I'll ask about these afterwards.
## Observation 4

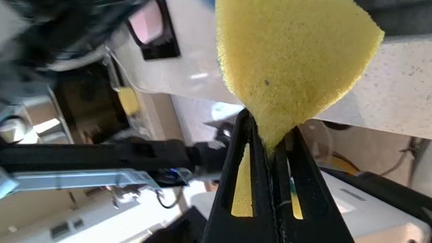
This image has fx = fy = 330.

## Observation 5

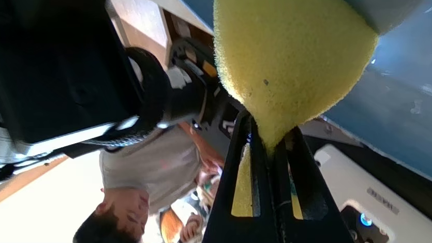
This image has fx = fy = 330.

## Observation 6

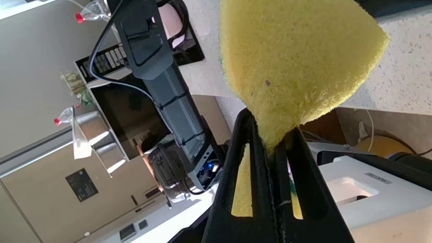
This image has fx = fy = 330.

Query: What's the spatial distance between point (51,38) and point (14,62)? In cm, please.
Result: 22.5
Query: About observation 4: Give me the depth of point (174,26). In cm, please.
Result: 82.1
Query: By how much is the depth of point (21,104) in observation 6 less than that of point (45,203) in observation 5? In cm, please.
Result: 152.1
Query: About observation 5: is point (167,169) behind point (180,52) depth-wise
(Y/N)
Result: Y
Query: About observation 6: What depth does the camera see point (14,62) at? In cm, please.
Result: 175.5
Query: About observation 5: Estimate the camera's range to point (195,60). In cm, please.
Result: 54.7
